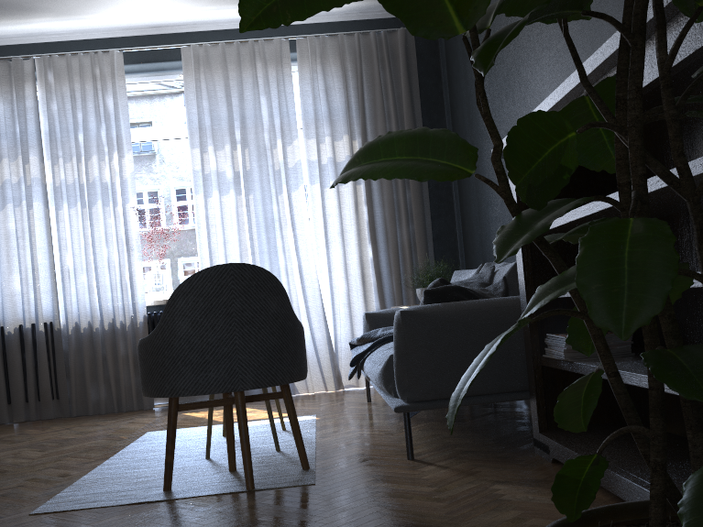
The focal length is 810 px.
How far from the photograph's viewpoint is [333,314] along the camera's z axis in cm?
630

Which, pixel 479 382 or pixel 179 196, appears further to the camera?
pixel 179 196

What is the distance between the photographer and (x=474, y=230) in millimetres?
5932

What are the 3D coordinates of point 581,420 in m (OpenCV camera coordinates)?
(0.33, 0.22, 1.14)

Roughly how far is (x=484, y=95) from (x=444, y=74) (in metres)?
5.87

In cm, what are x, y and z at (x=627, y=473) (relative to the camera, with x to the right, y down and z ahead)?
(75, 57, 217)

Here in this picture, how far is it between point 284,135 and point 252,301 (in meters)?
3.64

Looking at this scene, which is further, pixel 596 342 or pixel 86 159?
pixel 86 159

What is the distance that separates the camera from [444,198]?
21.7 feet

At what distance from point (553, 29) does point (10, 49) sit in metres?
4.59

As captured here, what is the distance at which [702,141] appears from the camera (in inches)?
92.3

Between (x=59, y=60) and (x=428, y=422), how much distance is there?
165 inches

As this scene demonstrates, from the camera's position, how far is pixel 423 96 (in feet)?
21.9

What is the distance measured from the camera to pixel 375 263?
634 cm

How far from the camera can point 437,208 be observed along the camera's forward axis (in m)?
6.61

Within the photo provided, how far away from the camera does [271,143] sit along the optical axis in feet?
20.8

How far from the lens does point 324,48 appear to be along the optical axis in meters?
6.43

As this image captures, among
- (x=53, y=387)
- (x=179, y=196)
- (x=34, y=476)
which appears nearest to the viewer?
(x=34, y=476)

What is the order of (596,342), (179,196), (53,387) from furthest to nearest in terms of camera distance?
(179,196) → (53,387) → (596,342)

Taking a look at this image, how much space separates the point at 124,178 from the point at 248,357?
150 inches

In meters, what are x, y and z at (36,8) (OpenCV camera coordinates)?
(-2.28, -1.84, 6.03)

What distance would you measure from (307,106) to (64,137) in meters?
1.87

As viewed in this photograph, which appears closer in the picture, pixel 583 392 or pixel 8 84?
pixel 583 392
